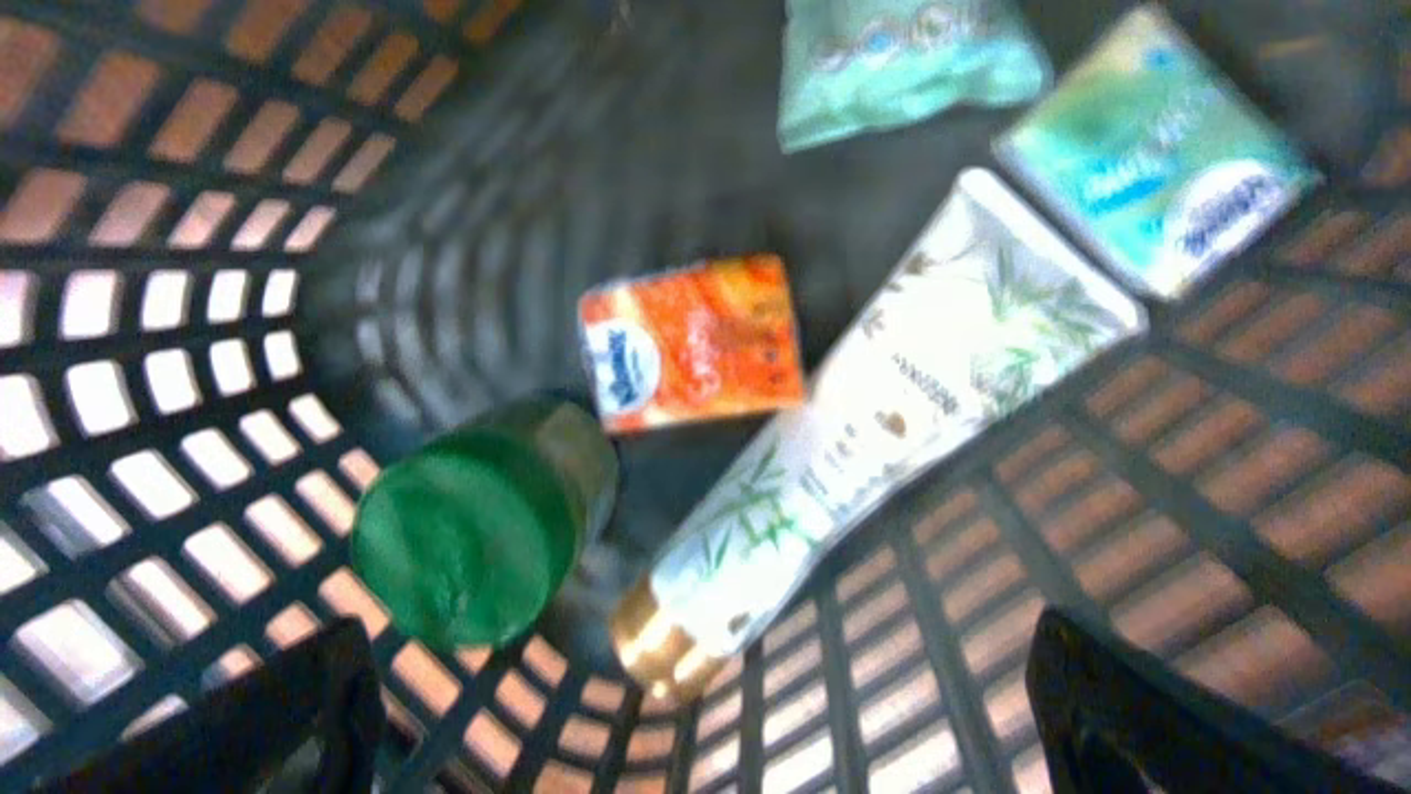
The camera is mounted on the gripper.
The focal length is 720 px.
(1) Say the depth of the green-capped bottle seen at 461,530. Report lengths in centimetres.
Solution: 21.2 cm.
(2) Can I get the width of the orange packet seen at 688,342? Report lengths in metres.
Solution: 0.054 m.
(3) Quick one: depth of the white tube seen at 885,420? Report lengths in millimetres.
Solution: 235 mm.
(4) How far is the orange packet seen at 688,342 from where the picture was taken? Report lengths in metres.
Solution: 0.253 m.
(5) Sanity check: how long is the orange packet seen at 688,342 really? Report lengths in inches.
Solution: 3.1 in.
